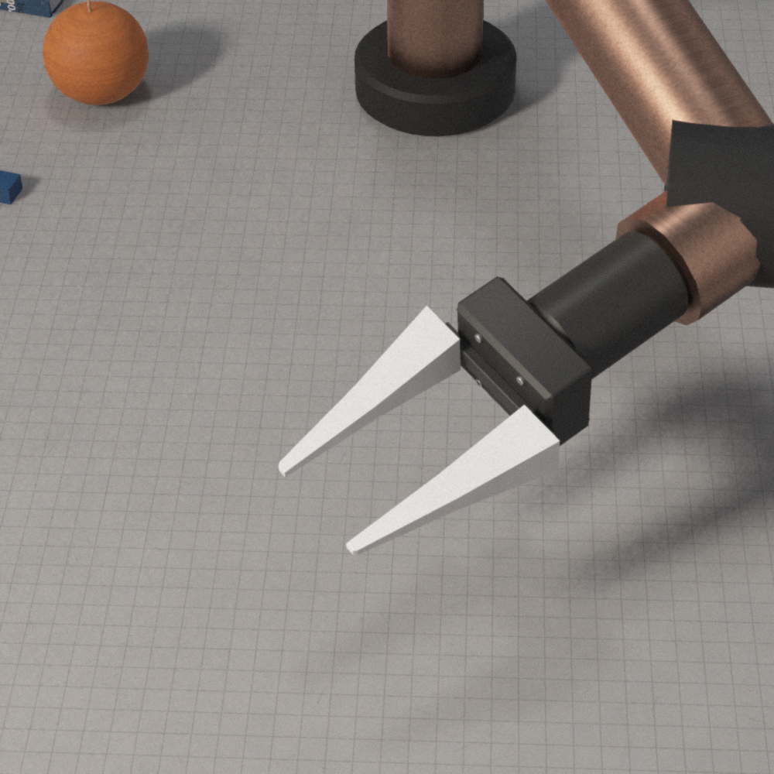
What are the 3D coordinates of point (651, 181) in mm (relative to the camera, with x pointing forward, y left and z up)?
(1345, -182, 142)

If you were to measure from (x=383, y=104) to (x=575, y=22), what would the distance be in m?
0.28

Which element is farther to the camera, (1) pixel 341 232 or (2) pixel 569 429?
(1) pixel 341 232

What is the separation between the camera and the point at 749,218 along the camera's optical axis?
1.03 m

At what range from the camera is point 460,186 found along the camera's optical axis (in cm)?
134.3

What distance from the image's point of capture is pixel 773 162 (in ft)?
3.39

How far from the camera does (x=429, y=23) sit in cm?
134.5

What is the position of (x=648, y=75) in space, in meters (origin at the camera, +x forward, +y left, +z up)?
(1.080, -0.145, 0.172)

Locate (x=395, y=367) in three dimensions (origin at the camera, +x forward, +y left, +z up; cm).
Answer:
(101.7, -0.4, 1.0)

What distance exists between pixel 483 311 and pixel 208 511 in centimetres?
22.2

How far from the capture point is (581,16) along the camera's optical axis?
111.1 cm

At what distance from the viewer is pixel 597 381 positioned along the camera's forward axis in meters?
1.20

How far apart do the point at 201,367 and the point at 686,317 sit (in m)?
0.32

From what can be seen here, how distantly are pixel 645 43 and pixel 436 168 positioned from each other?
0.980 feet

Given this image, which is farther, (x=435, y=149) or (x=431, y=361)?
(x=435, y=149)

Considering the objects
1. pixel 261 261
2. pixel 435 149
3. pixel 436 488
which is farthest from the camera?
pixel 435 149

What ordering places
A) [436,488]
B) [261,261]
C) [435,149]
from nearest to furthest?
[436,488], [261,261], [435,149]

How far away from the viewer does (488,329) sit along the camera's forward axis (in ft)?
3.29

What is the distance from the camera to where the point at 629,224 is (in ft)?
3.44

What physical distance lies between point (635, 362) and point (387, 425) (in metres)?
0.16

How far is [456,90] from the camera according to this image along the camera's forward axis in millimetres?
1366

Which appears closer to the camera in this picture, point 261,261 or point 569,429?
point 569,429

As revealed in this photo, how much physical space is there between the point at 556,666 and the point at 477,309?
0.644 feet
